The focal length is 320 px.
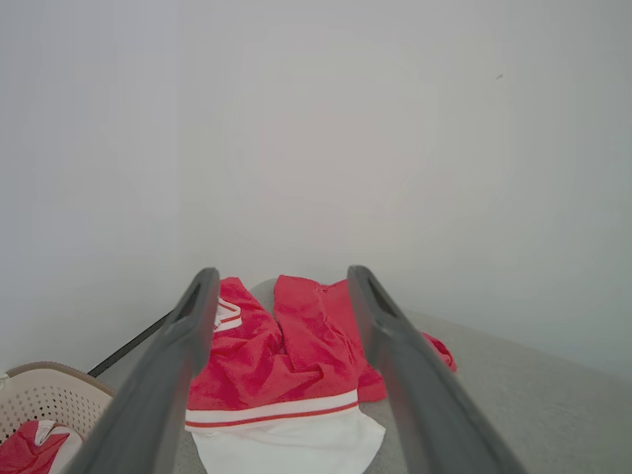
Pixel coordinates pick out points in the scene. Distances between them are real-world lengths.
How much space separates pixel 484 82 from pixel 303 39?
0.305 m

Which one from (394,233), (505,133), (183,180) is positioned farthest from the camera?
(183,180)

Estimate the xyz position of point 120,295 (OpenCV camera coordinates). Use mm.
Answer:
(-442, 134, 691)

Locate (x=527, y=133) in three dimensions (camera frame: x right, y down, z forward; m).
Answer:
(0.317, -0.156, 0.506)

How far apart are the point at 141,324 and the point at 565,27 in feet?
3.197

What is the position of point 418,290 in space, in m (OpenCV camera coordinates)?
(0.192, 0.102, 0.636)

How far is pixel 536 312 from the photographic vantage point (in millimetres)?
584

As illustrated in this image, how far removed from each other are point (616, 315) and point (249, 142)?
2.323ft

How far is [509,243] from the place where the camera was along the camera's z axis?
0.562 metres

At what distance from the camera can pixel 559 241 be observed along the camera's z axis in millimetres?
540

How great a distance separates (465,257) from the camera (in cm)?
59.1

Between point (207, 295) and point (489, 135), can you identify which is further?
point (489, 135)

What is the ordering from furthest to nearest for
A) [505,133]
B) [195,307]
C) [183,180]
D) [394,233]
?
[183,180] → [394,233] → [505,133] → [195,307]

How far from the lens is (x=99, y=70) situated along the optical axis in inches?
20.21

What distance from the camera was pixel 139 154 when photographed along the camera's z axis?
635 millimetres

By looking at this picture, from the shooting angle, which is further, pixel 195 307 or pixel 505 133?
pixel 505 133

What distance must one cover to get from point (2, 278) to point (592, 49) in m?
0.935

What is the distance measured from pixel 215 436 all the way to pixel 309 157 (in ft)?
1.600

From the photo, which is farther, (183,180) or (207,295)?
(183,180)

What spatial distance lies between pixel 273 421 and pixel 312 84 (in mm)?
533

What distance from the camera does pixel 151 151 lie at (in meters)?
0.657

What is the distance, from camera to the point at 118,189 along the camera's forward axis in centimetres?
61.0

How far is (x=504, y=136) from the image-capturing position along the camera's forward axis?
1.693 feet
